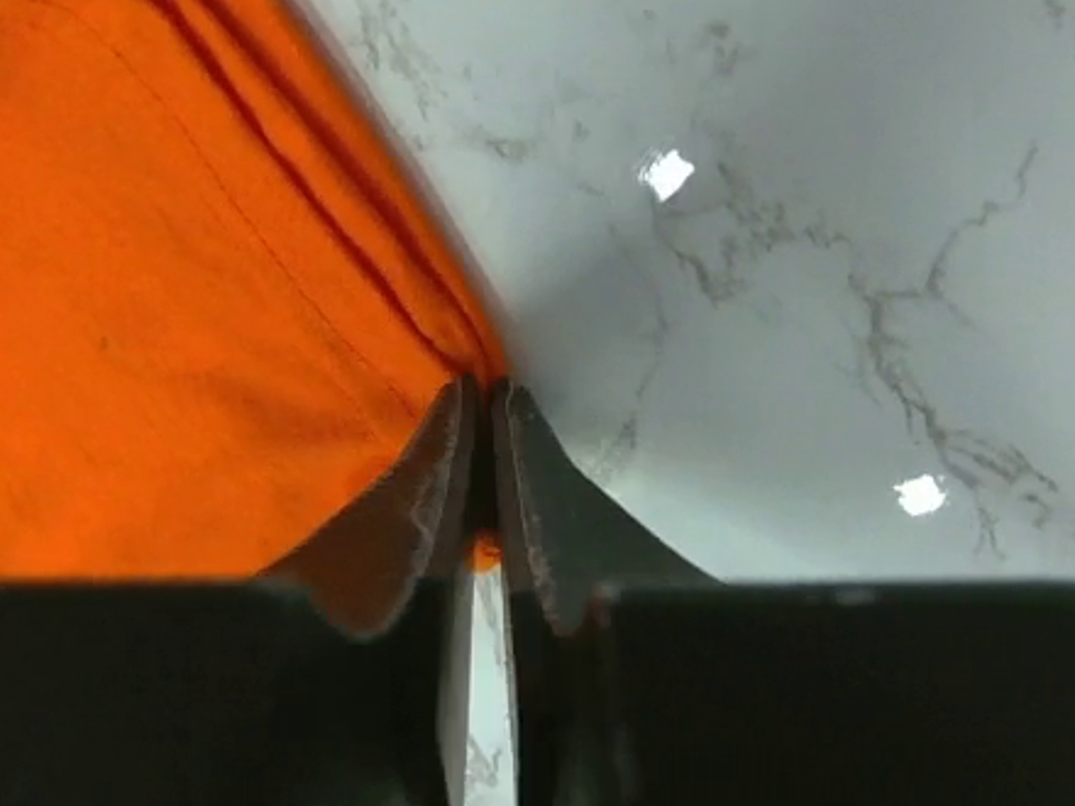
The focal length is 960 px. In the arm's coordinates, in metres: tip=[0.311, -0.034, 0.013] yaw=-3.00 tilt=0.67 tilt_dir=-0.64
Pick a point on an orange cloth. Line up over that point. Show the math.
Orange cloth: at (94, 296)
Going straight down, the gripper lands at: (488, 407)
Error right in the image ≈ -0.084 m
Error up in the image ≈ 0.002 m
Image right, in the arm's axes = (cos(yaw), sin(yaw)) = (cos(-3.00), sin(-3.00)) = (-0.990, -0.141)
Image up, in the arm's axes = (-sin(yaw), cos(yaw)) = (0.141, -0.990)
Move = error right × image right + error up × image up = -0.084 × (-0.990, -0.141) + 0.002 × (0.141, -0.990) = (0.083, 0.010) m
New position = tip + move = (0.311, -0.034) + (0.083, 0.010) = (0.394, -0.024) m
Distance to move = √(0.083² + 0.010²) = 0.084 m
Lined up to begin with (within 0.02 m)? 0.084 ≥ 0.02, so no
